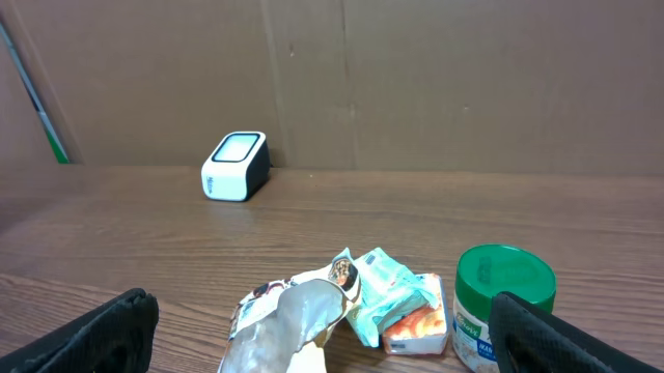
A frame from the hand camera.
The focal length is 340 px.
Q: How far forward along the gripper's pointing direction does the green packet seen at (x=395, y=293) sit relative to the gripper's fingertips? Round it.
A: 0.14 metres.
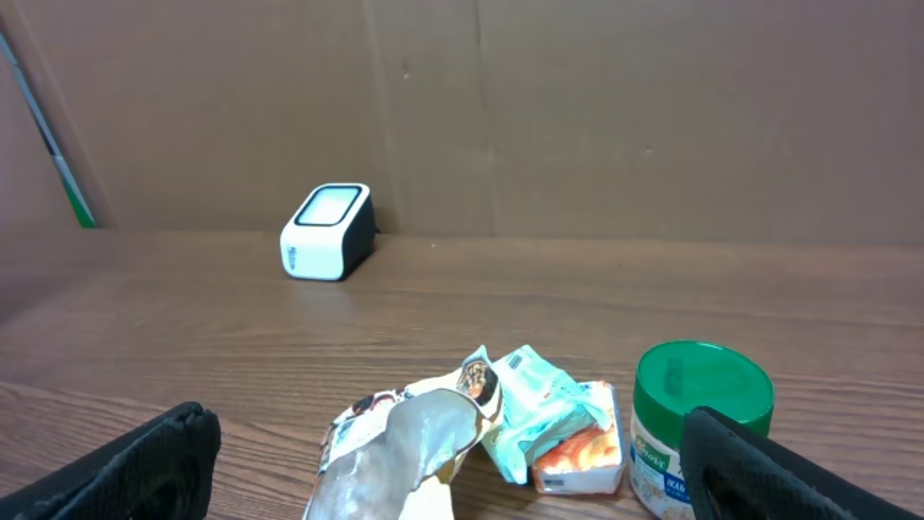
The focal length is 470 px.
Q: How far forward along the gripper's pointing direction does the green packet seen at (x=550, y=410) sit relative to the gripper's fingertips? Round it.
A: 0.14 metres.
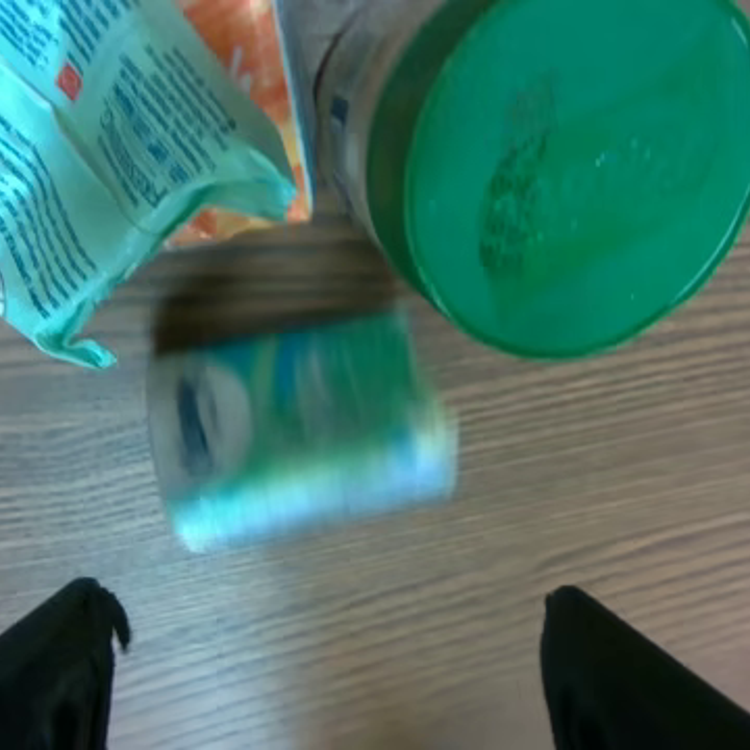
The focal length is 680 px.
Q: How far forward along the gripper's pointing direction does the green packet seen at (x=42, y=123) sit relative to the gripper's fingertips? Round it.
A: 0.06 metres.
